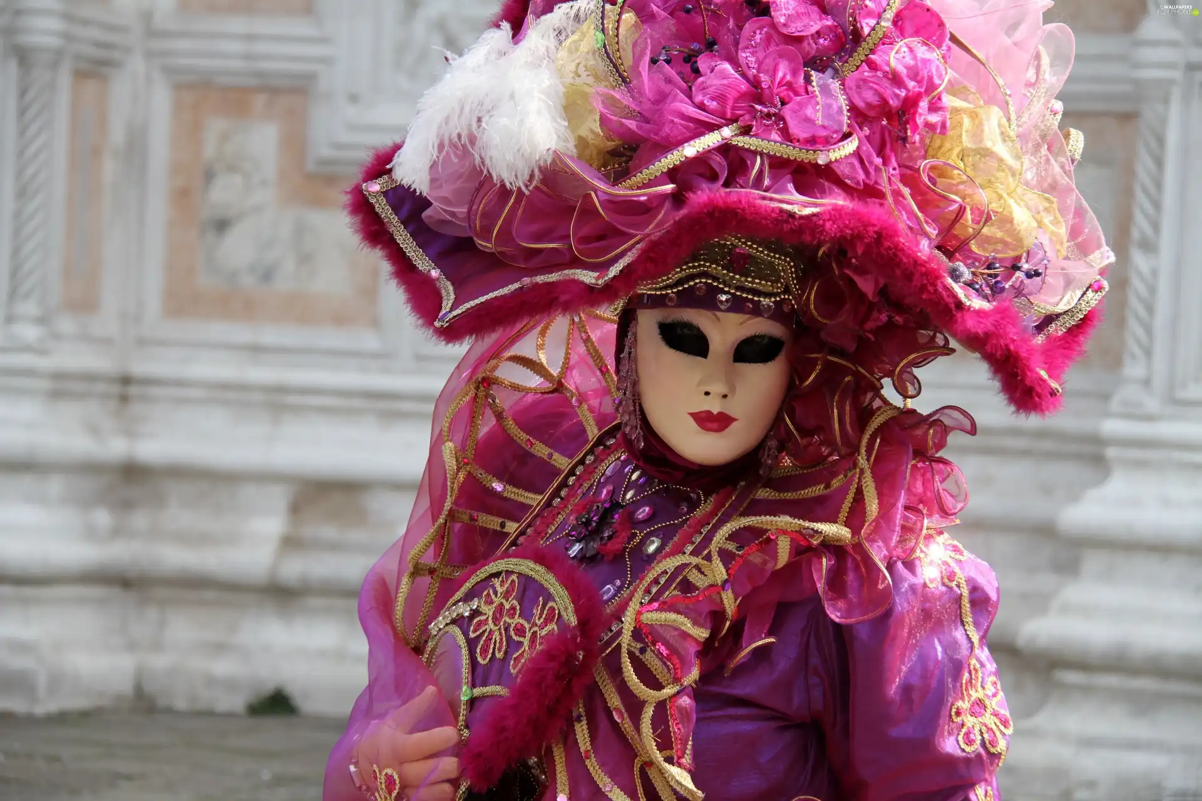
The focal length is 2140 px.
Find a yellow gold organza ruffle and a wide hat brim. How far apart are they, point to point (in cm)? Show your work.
Yellow gold organza ruffle: at (993, 178), depth: about 226.7 cm
Wide hat brim: at (858, 229), depth: about 212.8 cm
Difference across the image: about 17.2 cm
Depth difference = 226.7 - 212.8 = 13.9 cm
Straight-line distance = sqrt(difference across the image^2 + depth difference^2) = sqrt(17.2^2 + 13.9^2) = 22.1 cm
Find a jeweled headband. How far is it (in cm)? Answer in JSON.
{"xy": [731, 280], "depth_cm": 230.2}
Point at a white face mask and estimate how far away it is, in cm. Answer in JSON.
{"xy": [710, 380], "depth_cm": 234.7}
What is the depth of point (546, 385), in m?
2.74
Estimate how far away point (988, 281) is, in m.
2.23
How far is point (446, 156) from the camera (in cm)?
236.8
